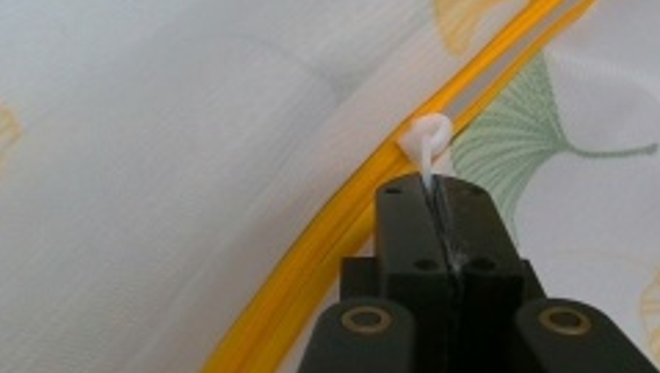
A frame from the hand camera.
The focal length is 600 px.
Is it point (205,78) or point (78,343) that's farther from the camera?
point (205,78)

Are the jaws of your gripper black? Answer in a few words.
Yes, they are black.

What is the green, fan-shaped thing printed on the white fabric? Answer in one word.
Leaf

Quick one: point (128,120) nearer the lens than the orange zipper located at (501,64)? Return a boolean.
true

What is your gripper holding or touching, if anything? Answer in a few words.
A white zipper pull

